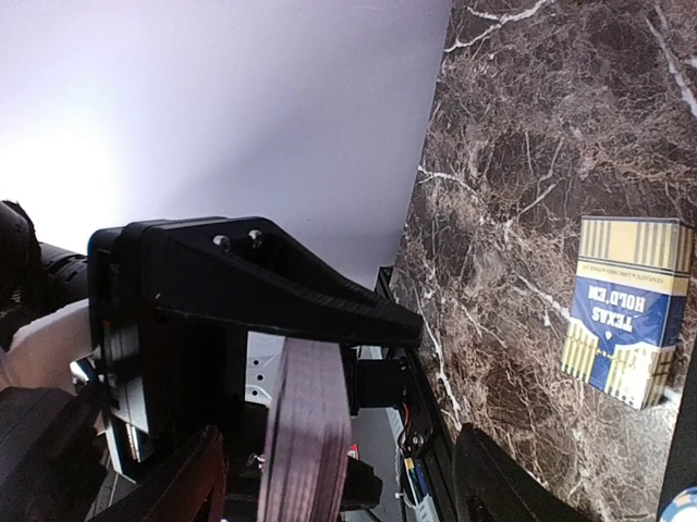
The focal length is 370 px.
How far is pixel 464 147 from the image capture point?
0.36 meters

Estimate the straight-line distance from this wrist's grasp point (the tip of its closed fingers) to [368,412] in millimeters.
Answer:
545

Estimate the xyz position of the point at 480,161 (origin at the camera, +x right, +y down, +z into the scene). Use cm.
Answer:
(13.5, -9.5, 32.9)

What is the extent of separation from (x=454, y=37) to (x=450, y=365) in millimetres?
375

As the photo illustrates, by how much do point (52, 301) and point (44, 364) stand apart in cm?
5.8

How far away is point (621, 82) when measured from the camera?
160mm

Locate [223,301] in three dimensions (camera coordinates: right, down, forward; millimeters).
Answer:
(-30, 10, 93)

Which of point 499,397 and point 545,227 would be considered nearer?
point 545,227

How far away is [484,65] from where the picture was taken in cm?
31.6

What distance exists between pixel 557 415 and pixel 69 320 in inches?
10.49

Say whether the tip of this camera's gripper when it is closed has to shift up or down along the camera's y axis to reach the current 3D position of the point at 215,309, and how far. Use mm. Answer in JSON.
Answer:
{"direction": "up", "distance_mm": 39}

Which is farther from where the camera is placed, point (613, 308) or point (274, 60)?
point (274, 60)

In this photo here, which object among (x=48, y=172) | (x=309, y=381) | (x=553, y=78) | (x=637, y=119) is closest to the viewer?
(x=309, y=381)

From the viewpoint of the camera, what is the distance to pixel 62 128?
427 millimetres

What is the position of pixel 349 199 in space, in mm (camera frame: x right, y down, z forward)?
(15, -92, 547)

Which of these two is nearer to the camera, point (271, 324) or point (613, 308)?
point (271, 324)

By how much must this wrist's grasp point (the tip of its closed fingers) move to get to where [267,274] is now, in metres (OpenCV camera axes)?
(-0.019, -0.048, 0.003)

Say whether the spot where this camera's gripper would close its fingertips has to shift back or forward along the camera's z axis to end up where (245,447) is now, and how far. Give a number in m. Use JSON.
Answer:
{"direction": "forward", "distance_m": 0.043}

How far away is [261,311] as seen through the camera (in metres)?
0.09

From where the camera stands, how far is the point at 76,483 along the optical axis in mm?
64

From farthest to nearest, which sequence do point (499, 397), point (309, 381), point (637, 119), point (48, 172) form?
1. point (48, 172)
2. point (499, 397)
3. point (637, 119)
4. point (309, 381)

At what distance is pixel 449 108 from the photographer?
1.293 feet

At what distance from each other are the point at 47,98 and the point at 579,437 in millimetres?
713

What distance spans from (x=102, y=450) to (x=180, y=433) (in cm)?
4.3

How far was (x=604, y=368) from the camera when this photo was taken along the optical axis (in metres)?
0.15

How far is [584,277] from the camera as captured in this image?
0.18 metres

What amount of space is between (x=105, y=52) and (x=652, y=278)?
0.61 m
